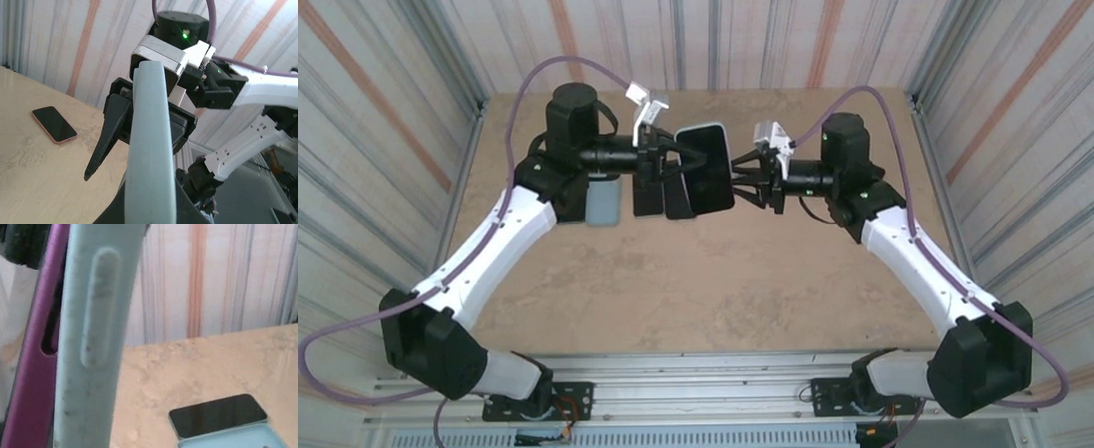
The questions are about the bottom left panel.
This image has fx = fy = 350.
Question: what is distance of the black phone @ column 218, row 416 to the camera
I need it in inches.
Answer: Roughly 21.6 inches.

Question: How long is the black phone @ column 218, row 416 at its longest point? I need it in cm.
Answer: Roughly 14.8 centimetres.

